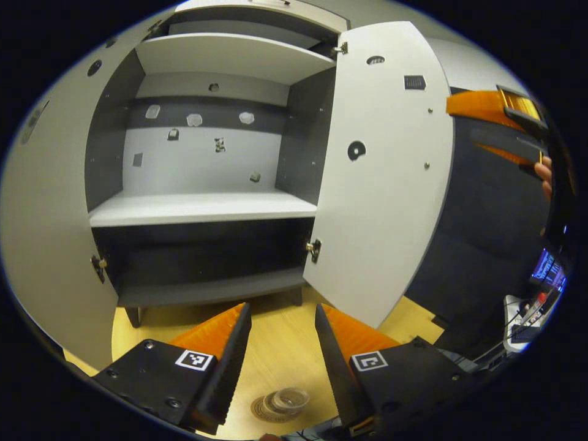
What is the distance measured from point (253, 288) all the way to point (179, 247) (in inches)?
10.39

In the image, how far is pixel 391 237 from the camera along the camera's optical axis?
24.6cm

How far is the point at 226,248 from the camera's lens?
0.507 m

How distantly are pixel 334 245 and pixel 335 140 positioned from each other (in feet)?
0.735

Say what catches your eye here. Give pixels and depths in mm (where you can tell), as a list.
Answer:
- bottle (289, 399)
- cabinet (200, 208): 332 mm
- coaster (266, 411)
- wooden table (280, 343): 348 mm

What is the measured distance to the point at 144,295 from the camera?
27.4cm

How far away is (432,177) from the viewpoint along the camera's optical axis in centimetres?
19.3

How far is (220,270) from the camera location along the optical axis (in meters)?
0.409

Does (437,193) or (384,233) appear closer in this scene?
(437,193)

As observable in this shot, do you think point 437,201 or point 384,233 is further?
point 384,233

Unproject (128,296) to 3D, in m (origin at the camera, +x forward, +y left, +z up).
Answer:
(0.256, 0.328, -0.170)

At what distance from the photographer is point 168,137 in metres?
0.415

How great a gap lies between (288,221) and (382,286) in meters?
0.323

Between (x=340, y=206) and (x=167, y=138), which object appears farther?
(x=167, y=138)

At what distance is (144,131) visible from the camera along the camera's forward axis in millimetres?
368

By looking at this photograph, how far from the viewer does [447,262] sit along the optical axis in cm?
74.5

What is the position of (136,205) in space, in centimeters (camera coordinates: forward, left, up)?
(30.2, 31.9, 3.7)

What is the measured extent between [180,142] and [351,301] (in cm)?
59.9
